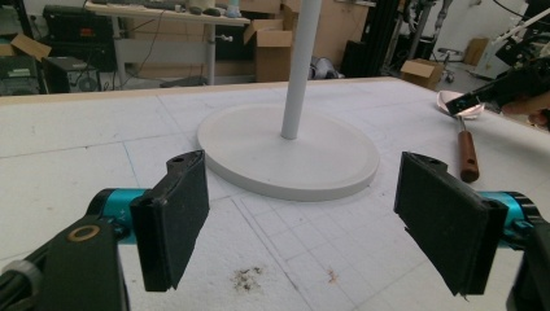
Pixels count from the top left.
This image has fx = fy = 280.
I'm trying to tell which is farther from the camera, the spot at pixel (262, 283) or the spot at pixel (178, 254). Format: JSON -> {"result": "spot at pixel (262, 283)"}
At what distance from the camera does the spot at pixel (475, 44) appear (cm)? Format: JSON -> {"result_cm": 425.1}
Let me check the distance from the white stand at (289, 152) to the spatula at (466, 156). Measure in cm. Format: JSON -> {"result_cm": 22.3}
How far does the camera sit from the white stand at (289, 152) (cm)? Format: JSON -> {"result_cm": 30.4}
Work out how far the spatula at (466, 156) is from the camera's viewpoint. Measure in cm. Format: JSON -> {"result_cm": 34.4}
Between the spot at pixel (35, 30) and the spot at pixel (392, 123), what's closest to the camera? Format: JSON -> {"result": "spot at pixel (392, 123)"}
